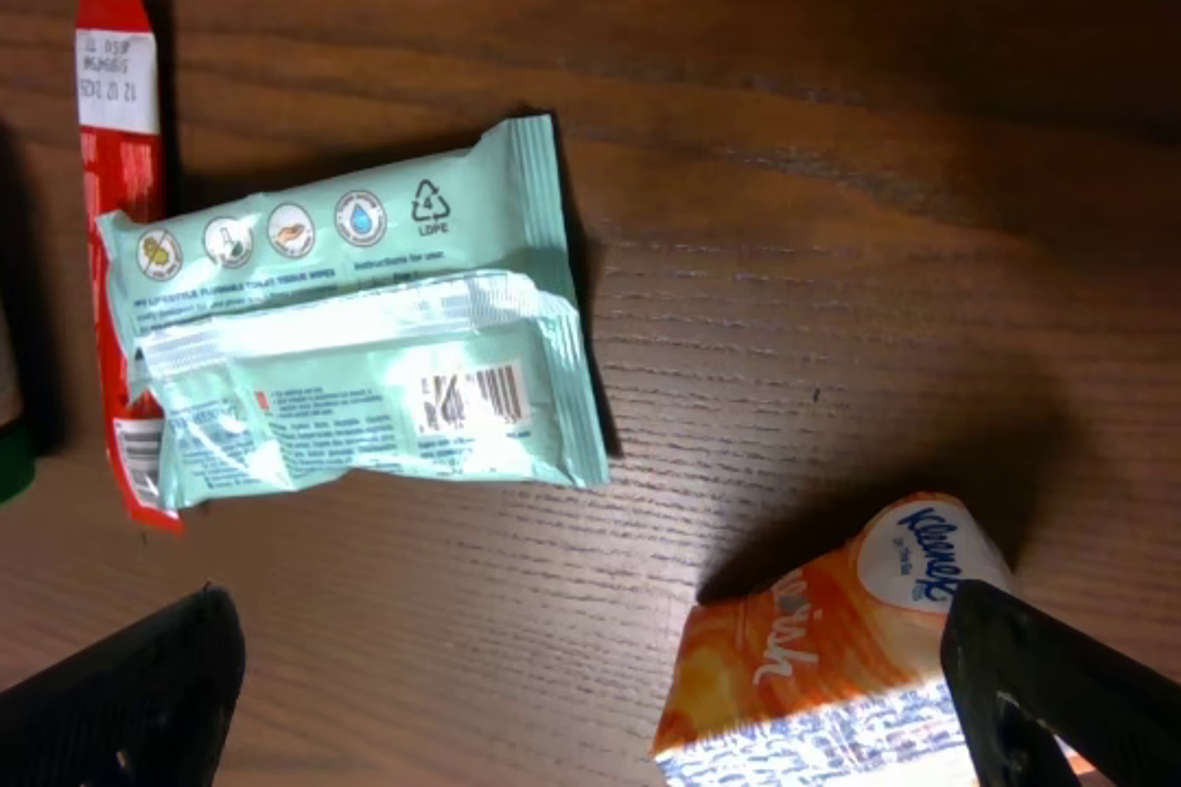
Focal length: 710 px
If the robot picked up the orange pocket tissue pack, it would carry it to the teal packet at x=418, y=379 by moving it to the left in the frame.
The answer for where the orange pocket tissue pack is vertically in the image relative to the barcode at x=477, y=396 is down.
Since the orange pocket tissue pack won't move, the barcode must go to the right in the image to meet it.
